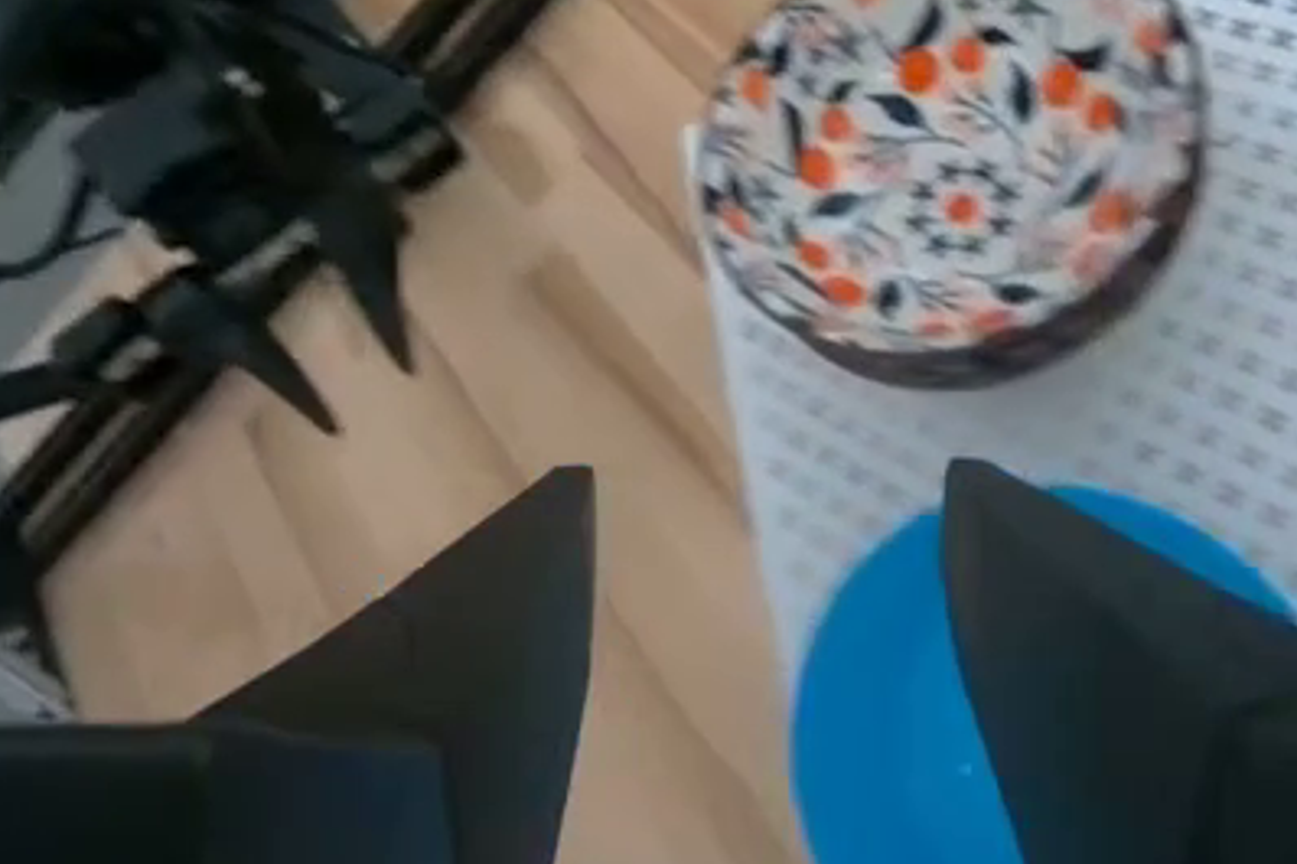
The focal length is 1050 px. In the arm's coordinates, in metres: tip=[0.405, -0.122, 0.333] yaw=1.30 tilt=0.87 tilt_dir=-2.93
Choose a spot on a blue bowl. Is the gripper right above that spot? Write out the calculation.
Blue bowl: pixel (904, 819)
Going straight down, the gripper lands at: (1097, 652)
Offset right in the image ≈ -0.042 m
Offset up in the image ≈ -0.039 m
Image right, in the arm's axes = (cos(yaw), sin(yaw)) = (cos(1.30), sin(1.30)) = (0.267, 0.964)
Image up, in the arm's axes = (-sin(yaw), cos(yaw)) = (-0.964, 0.267)
Move = offset right × image right + offset up × image up = -0.042 × (0.267, 0.964) + (-0.039) × (-0.964, 0.267) = (0.026, -0.051) m
Target = tip + move = (0.405, -0.122) + (0.026, -0.051) = (0.431, -0.173) m
Length of the move = √(0.026² + (-0.051)²) = 0.057 m
Lined up (within 0.02 m)? 0.057 ≥ 0.02, so no
